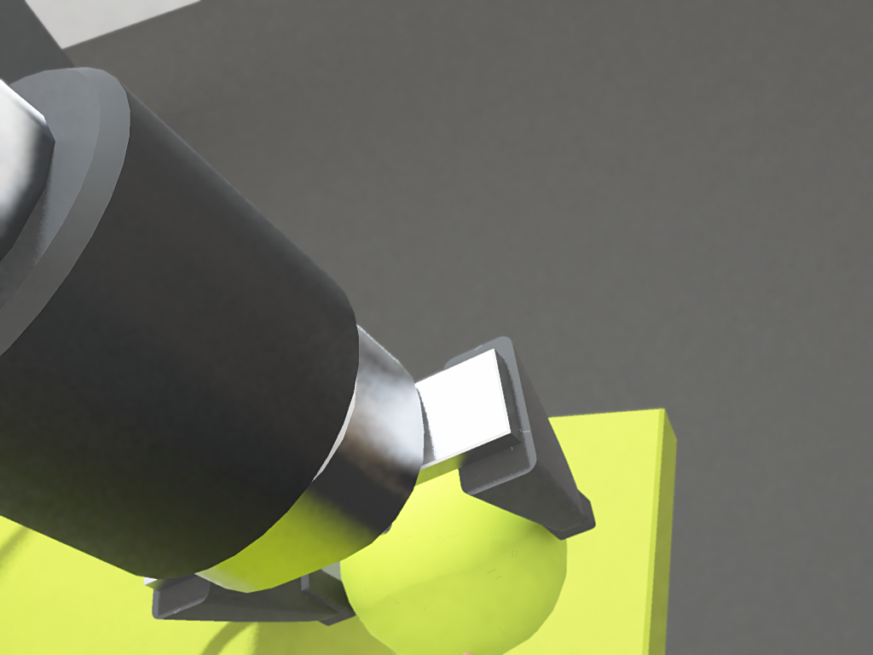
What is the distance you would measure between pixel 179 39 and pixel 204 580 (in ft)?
11.259

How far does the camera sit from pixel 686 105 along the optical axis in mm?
1975

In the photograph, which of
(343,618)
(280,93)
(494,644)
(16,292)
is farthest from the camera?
(280,93)

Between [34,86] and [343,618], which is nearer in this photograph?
[34,86]

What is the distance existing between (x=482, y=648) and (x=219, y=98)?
9.351ft

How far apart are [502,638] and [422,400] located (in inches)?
3.01

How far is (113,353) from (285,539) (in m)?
0.065

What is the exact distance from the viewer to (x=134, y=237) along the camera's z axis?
0.454ft

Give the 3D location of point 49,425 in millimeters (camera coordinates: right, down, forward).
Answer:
(-55, 14, 138)

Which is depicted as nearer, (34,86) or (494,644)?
(34,86)

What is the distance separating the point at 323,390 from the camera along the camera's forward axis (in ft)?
0.560

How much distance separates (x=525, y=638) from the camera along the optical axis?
0.258m

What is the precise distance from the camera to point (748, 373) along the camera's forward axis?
4.811 ft

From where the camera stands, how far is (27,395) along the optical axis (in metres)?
0.134

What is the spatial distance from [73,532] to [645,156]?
185.6 centimetres

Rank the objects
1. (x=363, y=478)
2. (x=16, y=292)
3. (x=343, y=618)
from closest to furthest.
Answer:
(x=16, y=292), (x=363, y=478), (x=343, y=618)

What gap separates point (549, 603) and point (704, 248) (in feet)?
4.943

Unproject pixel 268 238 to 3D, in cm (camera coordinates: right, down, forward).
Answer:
(-2.9, -1.6, 17.0)

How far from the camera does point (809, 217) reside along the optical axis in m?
1.633

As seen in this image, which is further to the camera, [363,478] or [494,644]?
[494,644]

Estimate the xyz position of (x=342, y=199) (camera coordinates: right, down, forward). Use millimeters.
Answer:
(-220, -299, 2257)

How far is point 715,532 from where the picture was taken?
1.313 m

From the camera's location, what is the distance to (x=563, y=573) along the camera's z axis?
0.260 meters
